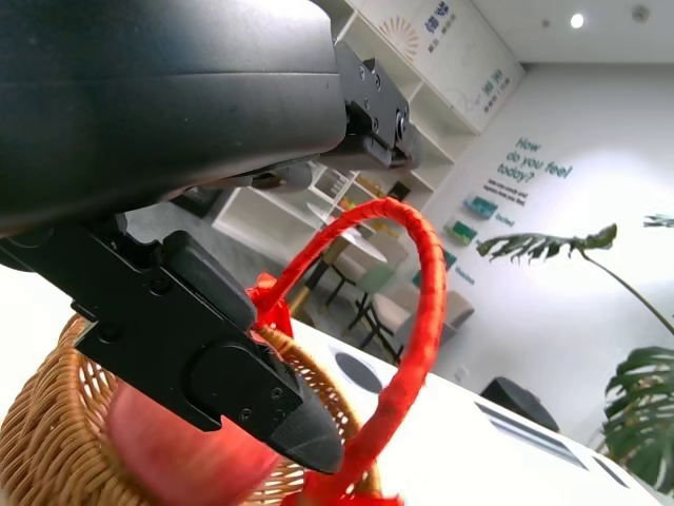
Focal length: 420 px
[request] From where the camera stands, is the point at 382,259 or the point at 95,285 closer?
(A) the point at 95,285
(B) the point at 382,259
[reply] (A) the point at 95,285
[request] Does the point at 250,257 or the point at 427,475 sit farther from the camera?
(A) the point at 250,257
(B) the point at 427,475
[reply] (A) the point at 250,257
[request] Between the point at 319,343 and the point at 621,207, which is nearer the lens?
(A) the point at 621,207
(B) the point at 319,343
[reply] (B) the point at 319,343
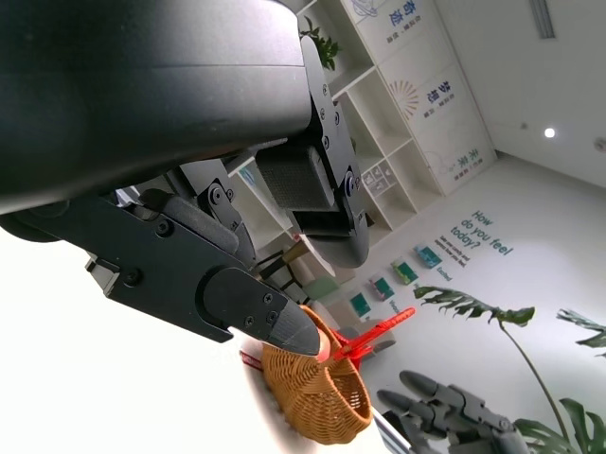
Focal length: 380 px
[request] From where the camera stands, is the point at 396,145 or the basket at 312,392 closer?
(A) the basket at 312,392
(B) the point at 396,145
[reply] (A) the basket at 312,392
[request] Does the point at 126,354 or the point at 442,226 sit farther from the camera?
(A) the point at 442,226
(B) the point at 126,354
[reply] (A) the point at 442,226
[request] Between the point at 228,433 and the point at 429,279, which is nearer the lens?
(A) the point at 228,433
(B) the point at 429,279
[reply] (A) the point at 228,433
